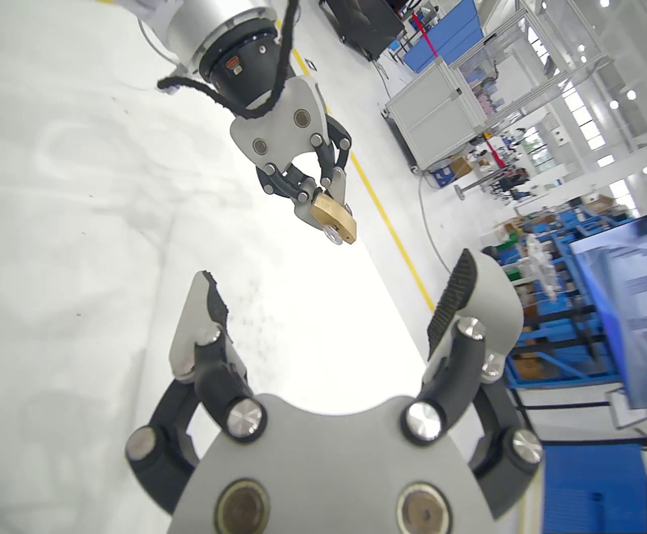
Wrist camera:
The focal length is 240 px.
<question>Locate the lock with one point.</question>
<answer>335,217</answer>
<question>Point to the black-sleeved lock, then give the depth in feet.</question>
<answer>Not found</answer>
